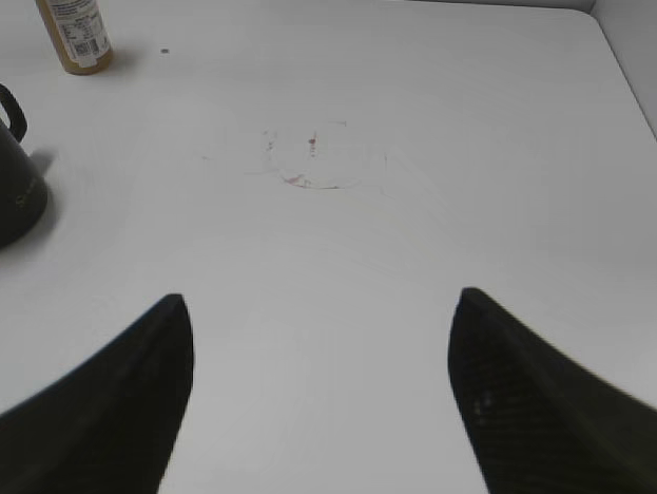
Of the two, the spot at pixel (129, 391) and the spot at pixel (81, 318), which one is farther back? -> the spot at pixel (81, 318)
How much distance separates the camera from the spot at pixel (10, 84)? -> ~0.502m
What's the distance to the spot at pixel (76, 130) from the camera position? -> ~0.464m
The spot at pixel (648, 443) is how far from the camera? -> ~0.066m
